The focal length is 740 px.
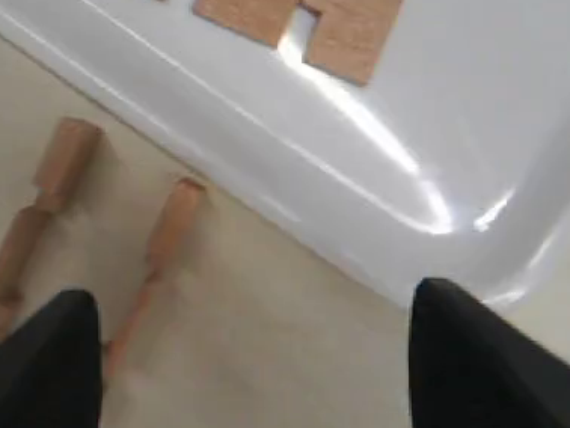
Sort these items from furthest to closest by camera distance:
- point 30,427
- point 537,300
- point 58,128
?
point 537,300
point 58,128
point 30,427

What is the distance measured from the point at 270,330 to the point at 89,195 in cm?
6.2

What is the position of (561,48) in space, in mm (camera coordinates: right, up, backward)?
(75, 45, -207)

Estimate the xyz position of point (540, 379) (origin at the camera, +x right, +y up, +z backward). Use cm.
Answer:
(2.9, -1.8, -8.8)

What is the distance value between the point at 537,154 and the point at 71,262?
0.130 m

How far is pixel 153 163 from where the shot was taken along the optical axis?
7.87 inches

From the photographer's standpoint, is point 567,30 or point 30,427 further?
point 567,30

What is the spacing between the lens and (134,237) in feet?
0.660

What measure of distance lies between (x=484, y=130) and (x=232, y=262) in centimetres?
7.7

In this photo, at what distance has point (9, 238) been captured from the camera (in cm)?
19.3

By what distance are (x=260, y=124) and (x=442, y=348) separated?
106 millimetres

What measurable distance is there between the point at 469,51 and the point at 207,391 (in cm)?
11.7

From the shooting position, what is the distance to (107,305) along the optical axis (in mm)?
203

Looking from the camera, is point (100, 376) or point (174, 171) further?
point (174, 171)

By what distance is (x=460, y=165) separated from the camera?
0.206 meters

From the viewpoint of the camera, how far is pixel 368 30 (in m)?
0.195

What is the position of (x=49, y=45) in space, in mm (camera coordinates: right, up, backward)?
(-62, 44, -189)

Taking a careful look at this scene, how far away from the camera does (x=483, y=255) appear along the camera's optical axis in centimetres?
20.9

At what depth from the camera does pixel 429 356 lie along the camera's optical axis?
11.2cm

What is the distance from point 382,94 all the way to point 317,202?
0.034m

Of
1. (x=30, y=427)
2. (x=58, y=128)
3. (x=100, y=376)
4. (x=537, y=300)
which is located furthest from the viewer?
(x=537, y=300)

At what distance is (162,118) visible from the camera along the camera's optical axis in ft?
0.639

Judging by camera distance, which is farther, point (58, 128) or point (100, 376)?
point (58, 128)
